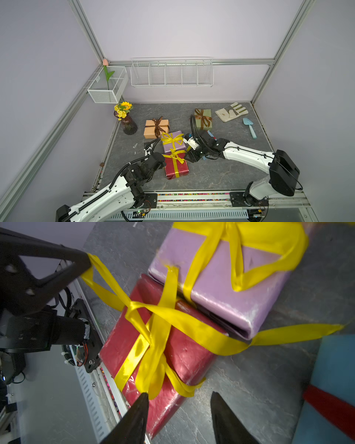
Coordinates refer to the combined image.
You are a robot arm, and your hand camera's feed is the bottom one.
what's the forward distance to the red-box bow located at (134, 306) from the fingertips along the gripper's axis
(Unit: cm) 6.5 centimetres.
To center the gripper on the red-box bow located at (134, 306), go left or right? Left.
